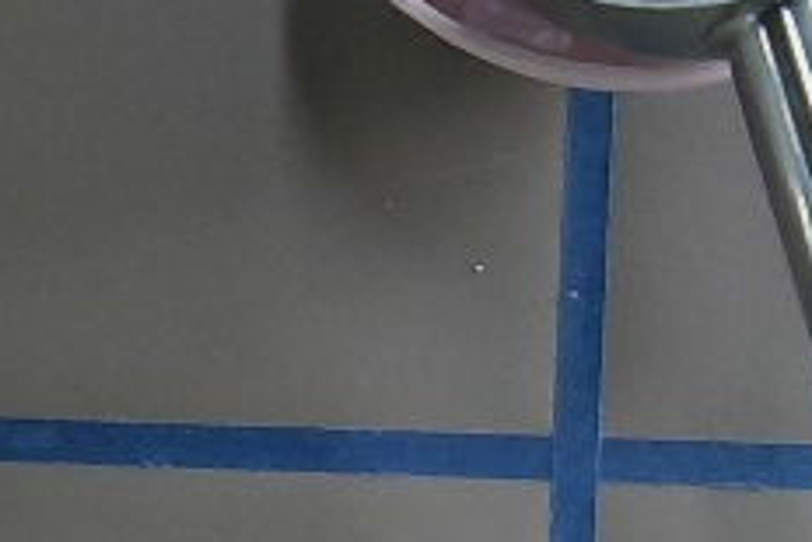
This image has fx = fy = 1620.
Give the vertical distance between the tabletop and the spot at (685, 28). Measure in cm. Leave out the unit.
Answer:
9.6
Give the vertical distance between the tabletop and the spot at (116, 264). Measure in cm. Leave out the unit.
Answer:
0.0
